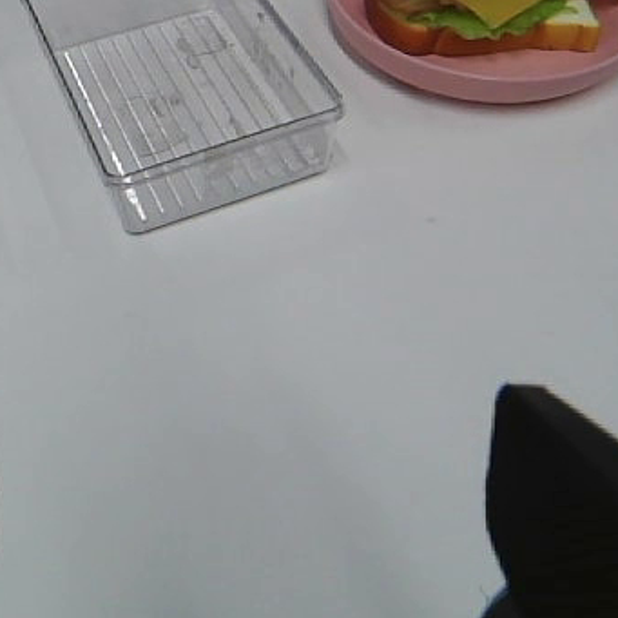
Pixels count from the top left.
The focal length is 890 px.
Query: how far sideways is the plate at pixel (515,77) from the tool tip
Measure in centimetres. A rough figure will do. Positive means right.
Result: 17
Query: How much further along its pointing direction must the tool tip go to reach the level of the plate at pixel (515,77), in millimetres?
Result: 407
